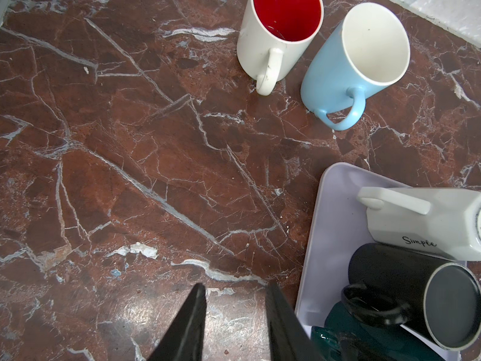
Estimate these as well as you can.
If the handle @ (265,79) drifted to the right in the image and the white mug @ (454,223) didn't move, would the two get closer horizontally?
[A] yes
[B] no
A
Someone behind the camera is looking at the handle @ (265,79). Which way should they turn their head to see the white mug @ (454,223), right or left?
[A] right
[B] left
A
